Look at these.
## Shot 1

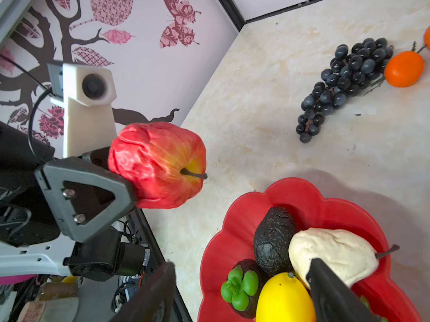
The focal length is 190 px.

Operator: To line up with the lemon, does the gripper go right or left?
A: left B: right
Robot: B
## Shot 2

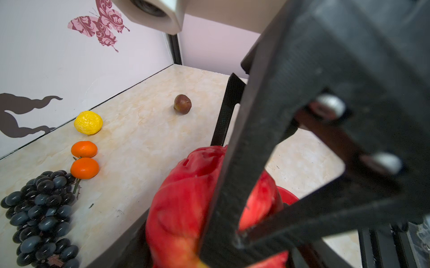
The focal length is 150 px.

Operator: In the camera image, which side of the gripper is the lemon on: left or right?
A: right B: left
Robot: B
